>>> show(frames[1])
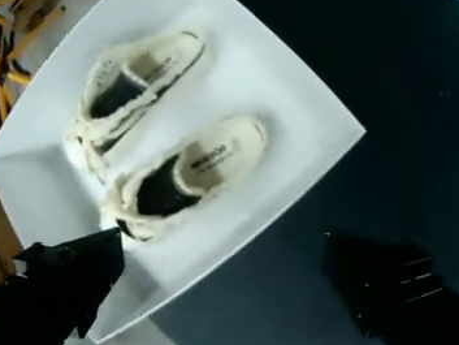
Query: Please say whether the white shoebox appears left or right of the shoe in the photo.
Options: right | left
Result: left
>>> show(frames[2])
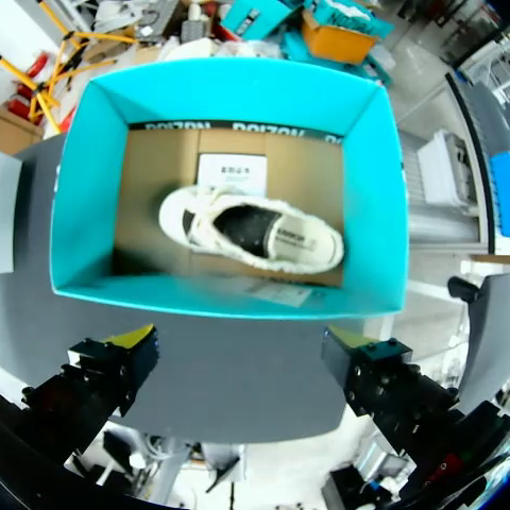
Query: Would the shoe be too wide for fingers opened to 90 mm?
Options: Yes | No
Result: No
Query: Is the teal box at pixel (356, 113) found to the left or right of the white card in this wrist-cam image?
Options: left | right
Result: right
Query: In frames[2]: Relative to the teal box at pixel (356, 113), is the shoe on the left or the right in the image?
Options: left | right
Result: left
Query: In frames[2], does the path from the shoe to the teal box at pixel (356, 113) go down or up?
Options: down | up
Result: up
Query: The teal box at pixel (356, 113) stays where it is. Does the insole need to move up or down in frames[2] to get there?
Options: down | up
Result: up
